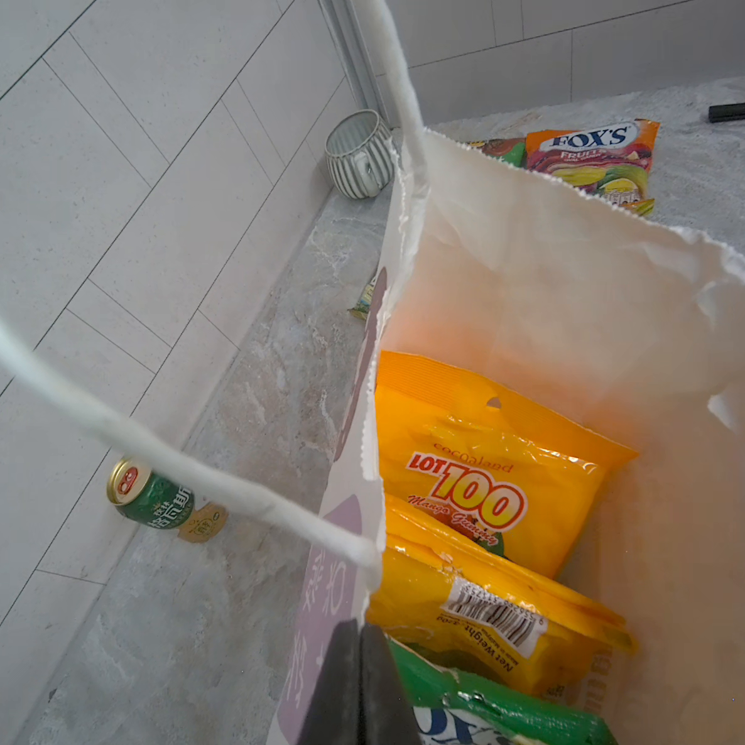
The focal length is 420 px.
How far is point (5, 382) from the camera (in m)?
0.413
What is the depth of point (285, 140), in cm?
62.7
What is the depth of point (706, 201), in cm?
40.5
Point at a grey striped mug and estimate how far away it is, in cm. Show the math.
Pixel: (356, 174)
Edge pixels: (326, 159), (389, 150)
Size in pixels = √((389 − 326)² + (159 − 150)²) = 64 px
True size ≈ 9.0 cm
Depth = focal length × true size ÷ size in pixels = 420 × 9.0 ÷ 64 = 59.1 cm
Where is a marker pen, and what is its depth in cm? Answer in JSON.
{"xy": [742, 111], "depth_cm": 42.7}
